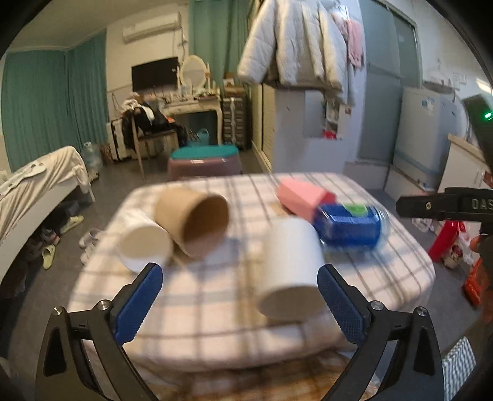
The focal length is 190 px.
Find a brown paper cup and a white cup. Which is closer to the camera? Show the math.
Brown paper cup: pixel (196, 219), depth ≈ 29.7 cm
White cup: pixel (288, 294), depth ≈ 14.3 cm
Compare the depths: 14.3 < 29.7
Closer: white cup
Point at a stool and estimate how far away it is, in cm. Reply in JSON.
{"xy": [213, 160], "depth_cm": 75.2}
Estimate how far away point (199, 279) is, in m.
0.221
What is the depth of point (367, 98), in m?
1.061
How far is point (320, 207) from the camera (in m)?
0.237
